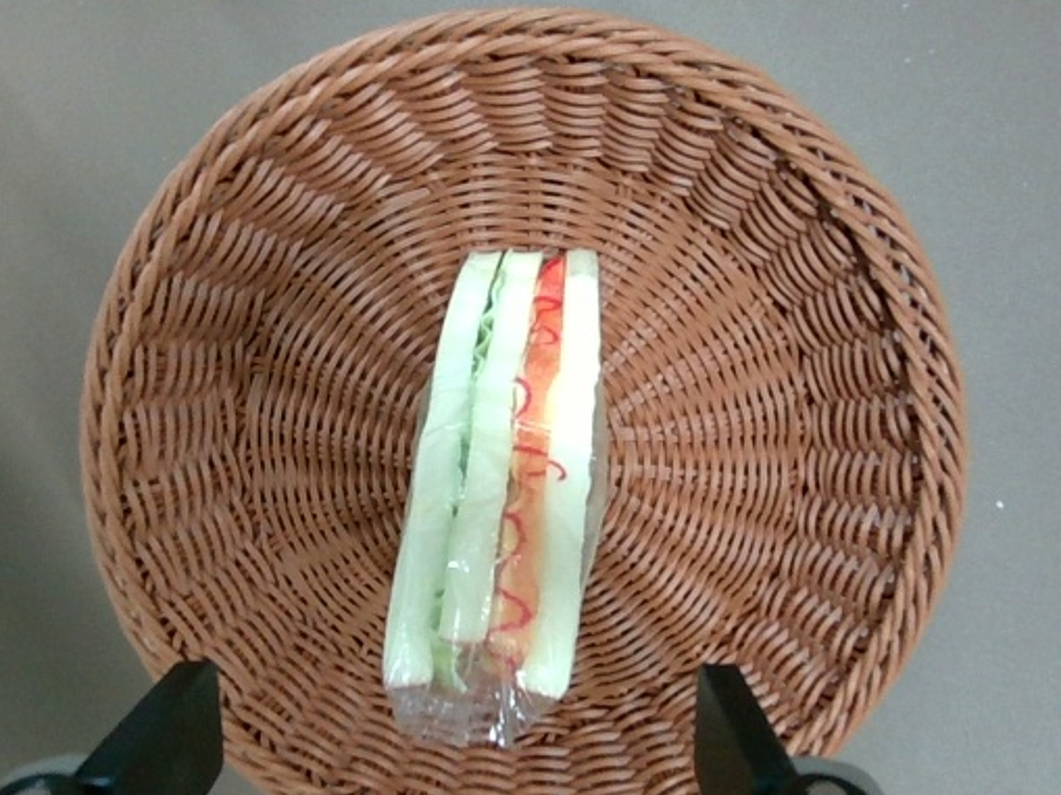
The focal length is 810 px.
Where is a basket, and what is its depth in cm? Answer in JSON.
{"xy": [269, 280], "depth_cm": 29.9}
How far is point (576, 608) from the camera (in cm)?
21.1
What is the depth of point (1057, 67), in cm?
29.5
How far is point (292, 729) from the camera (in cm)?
29.6
